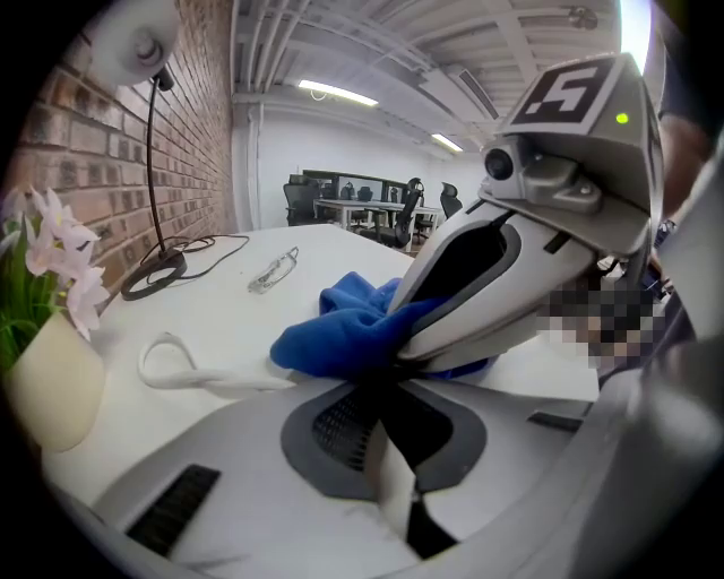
| camera-to-point at (261, 326) distance (cm) | 15 |
| nearer the camera, the point at (260, 287) or the point at (284, 231) | point at (260, 287) |
| the point at (298, 356) or the point at (325, 180) in front | point at (298, 356) |
| distance between the point at (260, 287) and the point at (298, 356) (cm) | 16 |
| line length the point at (299, 191) to the point at (261, 326) (cm) | 299 |
